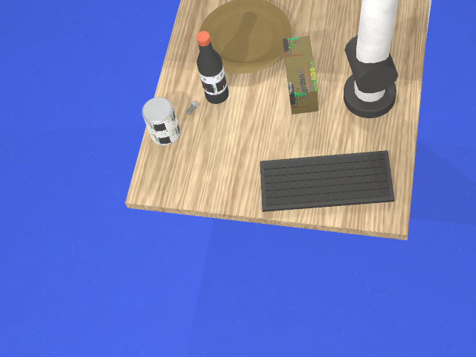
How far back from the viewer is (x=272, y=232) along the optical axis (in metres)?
2.874

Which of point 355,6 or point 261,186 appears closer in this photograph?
point 261,186

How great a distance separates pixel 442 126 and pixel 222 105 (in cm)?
126.8

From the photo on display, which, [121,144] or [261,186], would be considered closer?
[261,186]

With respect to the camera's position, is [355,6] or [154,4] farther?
[154,4]

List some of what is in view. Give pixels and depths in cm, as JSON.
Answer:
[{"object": "keyboard", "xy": [326, 181], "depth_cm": 186.3}, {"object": "box", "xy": [300, 75], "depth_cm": 192.5}]

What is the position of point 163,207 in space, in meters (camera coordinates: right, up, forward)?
(-0.176, -0.069, 1.903)

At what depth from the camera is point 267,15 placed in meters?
2.124

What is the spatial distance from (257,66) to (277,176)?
324 millimetres

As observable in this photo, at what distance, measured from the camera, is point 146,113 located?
189.9 centimetres

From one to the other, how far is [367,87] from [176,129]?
0.466m

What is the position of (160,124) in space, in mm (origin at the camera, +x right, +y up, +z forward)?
(-182, 127, 1894)

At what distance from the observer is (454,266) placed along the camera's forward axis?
273.4 centimetres

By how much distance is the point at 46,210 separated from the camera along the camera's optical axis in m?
3.026

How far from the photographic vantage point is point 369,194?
72.19 inches

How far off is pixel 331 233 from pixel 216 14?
40.33 inches

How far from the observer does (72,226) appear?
2980 millimetres

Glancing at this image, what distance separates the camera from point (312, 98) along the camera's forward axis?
1926mm
